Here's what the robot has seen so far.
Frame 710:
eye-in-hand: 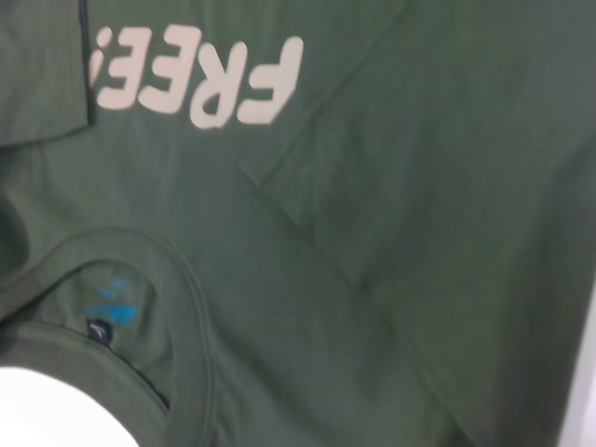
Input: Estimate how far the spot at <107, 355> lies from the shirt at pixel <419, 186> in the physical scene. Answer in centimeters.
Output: approx. 20cm
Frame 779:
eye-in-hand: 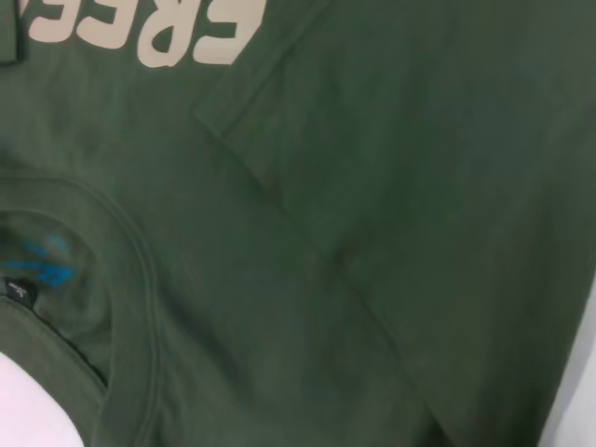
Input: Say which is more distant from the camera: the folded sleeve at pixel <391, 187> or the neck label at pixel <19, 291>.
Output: the neck label
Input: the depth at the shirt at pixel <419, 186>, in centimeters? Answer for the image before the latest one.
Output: approx. 25cm
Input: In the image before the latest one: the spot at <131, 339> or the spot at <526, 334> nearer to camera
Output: the spot at <526, 334>
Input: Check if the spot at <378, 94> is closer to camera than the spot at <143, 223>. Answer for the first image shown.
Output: yep
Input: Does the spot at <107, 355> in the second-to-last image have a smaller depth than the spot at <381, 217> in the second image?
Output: nope
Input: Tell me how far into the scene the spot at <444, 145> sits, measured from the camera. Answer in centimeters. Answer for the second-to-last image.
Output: approx. 24cm
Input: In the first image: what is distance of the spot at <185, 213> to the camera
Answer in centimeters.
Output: approx. 31cm
